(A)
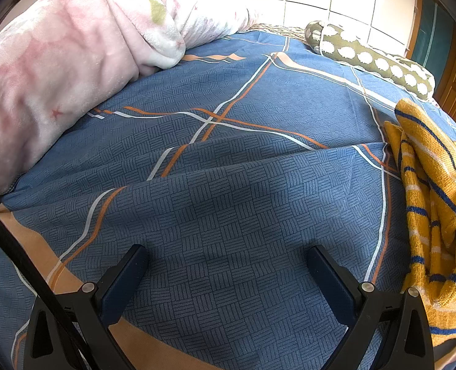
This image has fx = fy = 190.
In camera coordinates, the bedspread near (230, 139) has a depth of 14.3 cm.
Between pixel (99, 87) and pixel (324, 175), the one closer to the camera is pixel (324, 175).
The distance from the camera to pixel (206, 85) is 20.5 cm.
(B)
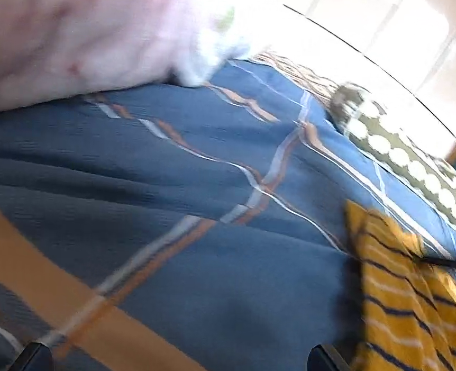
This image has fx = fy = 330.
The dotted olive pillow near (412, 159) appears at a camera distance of 59.4 cm.
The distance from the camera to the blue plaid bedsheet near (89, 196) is 17.0 cm.
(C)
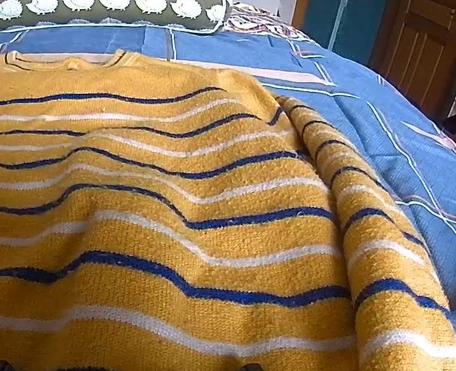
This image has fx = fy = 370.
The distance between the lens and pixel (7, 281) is 11.2 cm.
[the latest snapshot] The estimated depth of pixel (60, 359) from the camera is 8.9 cm.
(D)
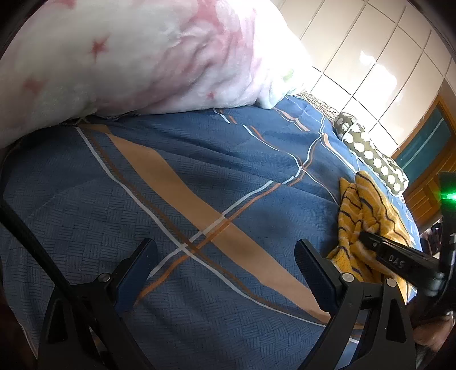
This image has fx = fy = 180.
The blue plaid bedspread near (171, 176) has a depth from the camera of 14.9 cm.
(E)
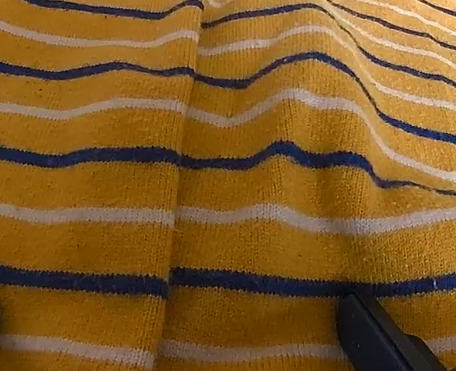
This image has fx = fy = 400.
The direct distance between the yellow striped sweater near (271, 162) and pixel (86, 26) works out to 10.6 cm.
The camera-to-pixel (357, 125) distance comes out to 12.6 cm.
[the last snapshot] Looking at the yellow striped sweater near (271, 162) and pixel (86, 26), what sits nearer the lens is the yellow striped sweater near (271, 162).
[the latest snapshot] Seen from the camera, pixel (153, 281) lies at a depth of 9.8 cm.
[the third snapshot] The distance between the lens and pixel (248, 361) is 11.0 cm.
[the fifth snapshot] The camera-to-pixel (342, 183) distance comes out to 11.6 cm.
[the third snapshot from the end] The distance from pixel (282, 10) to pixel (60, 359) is 279.3 cm.
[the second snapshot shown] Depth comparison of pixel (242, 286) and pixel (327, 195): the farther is pixel (327, 195).
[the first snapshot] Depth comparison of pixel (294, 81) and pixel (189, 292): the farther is pixel (294, 81).
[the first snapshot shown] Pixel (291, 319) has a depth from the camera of 7.5 cm.
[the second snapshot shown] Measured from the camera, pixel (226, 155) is 28.5 cm away.
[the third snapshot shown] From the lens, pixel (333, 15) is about 283.2 cm away.
